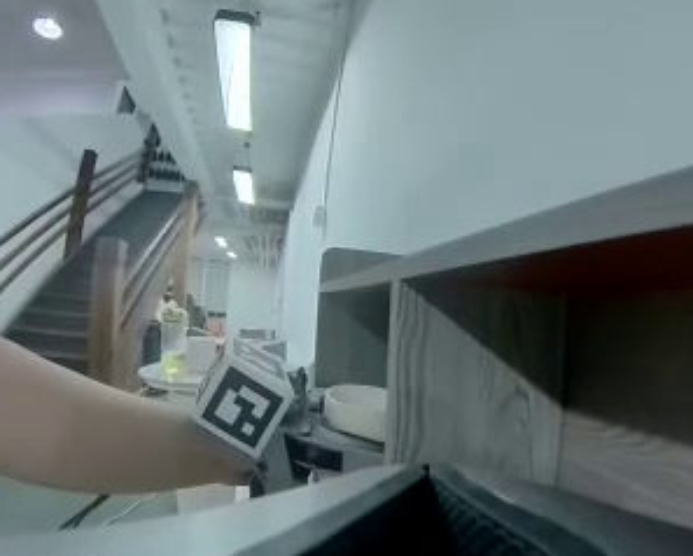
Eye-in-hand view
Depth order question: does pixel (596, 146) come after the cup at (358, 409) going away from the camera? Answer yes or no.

No.

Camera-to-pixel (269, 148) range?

130.9 inches or so.

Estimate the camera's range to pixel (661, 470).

It's 5.1 inches away.

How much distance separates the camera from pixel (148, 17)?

Depth: 65.9 inches.

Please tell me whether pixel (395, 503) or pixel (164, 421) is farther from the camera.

Pixel (164, 421), by depth.

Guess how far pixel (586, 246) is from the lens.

Depth: 3.0 inches.

